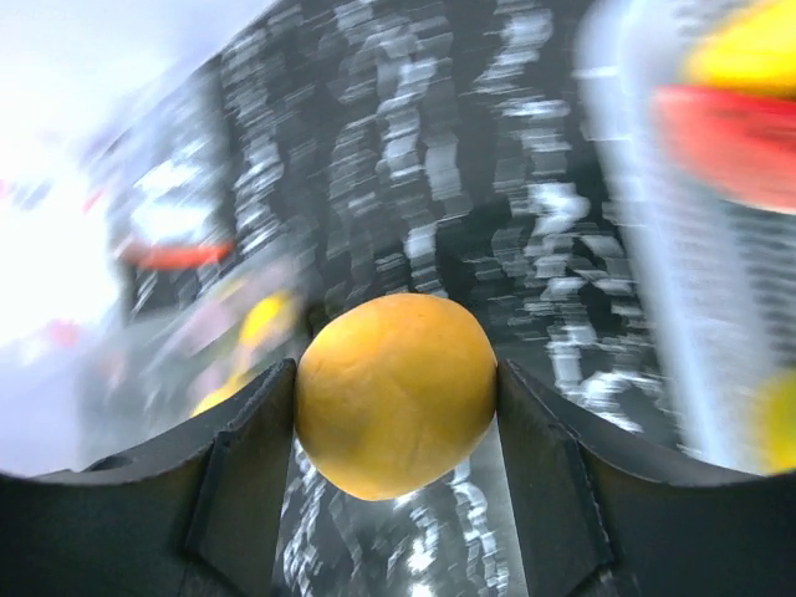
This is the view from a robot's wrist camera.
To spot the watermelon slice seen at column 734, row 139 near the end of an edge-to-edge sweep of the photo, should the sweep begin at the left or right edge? left
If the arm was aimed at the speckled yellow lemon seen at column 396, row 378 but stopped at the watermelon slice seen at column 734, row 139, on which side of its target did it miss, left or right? right
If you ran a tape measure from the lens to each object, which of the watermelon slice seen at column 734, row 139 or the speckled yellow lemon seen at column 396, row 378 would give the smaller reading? the speckled yellow lemon
